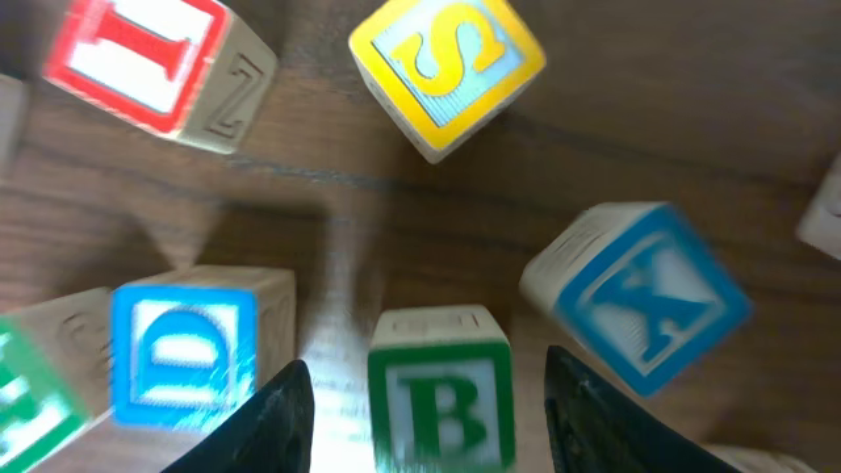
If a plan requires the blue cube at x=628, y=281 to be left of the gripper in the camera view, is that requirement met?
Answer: no
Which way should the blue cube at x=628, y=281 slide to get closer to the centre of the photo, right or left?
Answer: left
